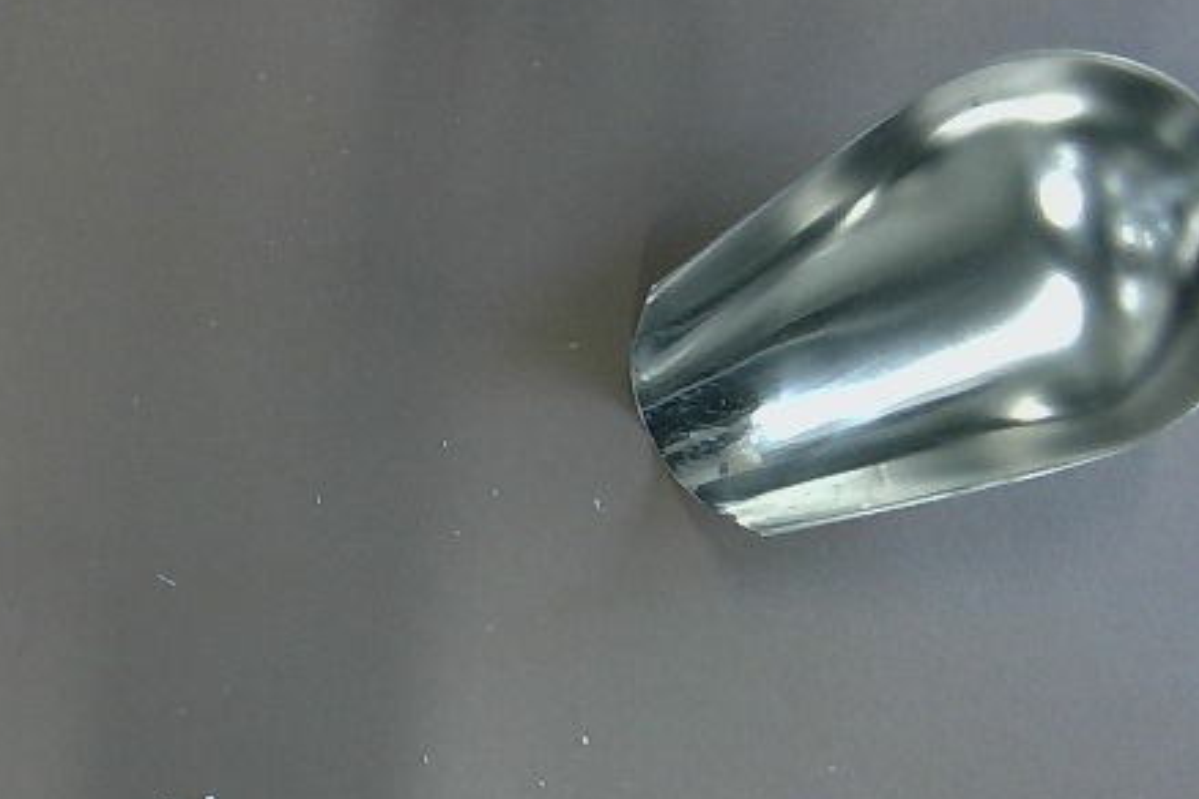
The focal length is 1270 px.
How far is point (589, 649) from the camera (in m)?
0.339
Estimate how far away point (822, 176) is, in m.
0.314
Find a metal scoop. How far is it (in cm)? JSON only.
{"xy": [948, 296], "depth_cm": 31.2}
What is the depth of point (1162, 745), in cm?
33.0
